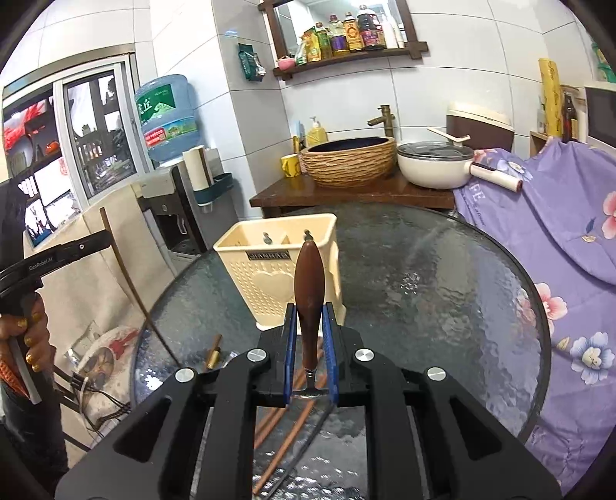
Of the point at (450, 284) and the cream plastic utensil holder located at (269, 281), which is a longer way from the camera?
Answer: The point at (450, 284).
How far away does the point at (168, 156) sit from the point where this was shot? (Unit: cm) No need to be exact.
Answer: About 86 cm.
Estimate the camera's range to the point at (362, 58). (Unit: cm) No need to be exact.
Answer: About 80 cm.
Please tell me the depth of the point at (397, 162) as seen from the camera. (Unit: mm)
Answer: About 899 mm.
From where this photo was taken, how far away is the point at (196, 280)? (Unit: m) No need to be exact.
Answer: About 0.51 m.
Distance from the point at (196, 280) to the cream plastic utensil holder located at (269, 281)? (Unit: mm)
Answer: About 321 mm.
